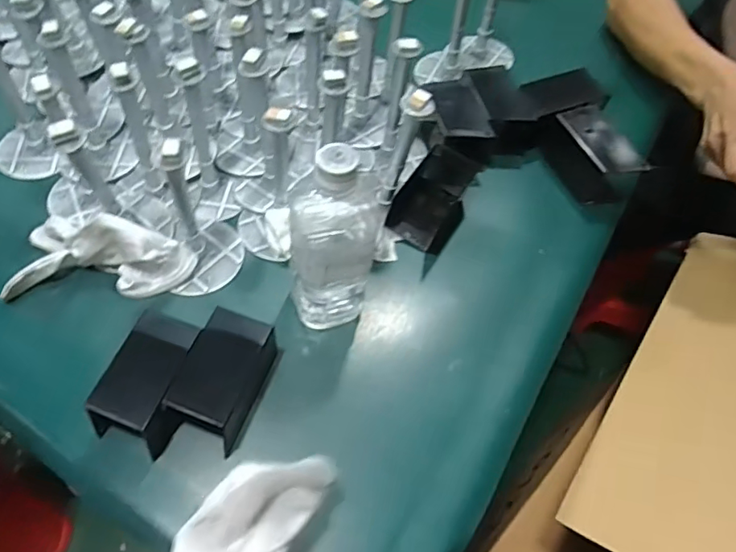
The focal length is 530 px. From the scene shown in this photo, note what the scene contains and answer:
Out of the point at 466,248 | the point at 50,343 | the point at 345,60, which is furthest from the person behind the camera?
the point at 466,248

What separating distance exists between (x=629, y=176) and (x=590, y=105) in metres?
0.10

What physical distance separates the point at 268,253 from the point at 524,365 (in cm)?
27.8

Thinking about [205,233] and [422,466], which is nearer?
[422,466]

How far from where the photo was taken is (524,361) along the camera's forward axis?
0.53 m

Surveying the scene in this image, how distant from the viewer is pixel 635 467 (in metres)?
0.58

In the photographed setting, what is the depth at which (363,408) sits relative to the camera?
0.48m

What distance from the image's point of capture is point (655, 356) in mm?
663

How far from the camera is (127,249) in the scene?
0.49 meters

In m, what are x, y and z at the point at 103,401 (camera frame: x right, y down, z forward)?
(-0.206, 0.098, 0.399)

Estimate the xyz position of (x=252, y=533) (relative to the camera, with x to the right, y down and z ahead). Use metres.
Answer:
(-0.073, 0.161, 0.330)

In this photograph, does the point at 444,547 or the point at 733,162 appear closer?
the point at 444,547

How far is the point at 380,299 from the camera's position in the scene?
54.0 centimetres

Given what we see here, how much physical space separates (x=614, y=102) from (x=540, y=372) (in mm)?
441

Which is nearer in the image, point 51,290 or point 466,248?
point 51,290

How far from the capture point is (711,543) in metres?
0.53

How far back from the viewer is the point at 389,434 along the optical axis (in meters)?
0.46

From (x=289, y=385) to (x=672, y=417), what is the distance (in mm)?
426

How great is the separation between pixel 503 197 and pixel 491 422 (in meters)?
0.28

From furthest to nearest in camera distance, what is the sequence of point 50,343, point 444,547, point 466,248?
point 466,248, point 50,343, point 444,547

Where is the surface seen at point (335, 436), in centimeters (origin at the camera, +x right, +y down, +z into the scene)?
(-2.9, 14.0, 46.3)

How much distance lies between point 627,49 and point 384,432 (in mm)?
652

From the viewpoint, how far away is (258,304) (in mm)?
517
